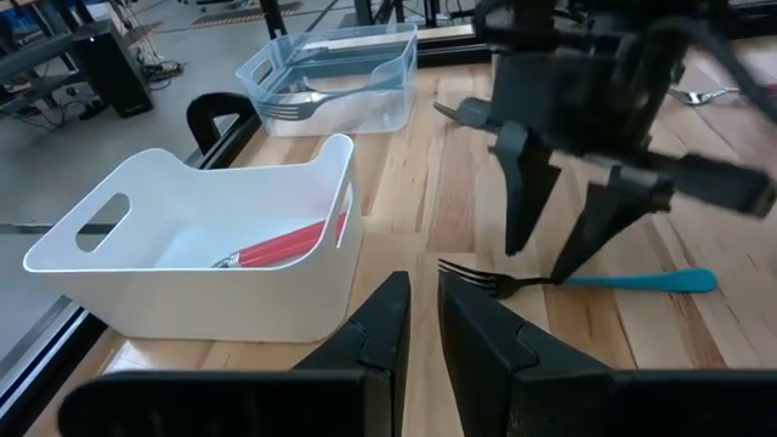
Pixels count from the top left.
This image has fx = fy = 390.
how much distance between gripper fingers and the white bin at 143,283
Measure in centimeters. Looks like 19.4 cm.
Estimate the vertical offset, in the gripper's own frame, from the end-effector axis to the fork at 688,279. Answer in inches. For the arm to point straight at the fork at 688,279, its up/down shift in the tool frame is 2.6 in down.
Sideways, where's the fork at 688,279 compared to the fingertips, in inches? 7.1 in to the right or so.
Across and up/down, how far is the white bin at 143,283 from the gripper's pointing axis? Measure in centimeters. It's 15.4 cm to the left and 5.6 cm down.
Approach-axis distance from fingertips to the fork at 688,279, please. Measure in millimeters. Around 127 mm to go.
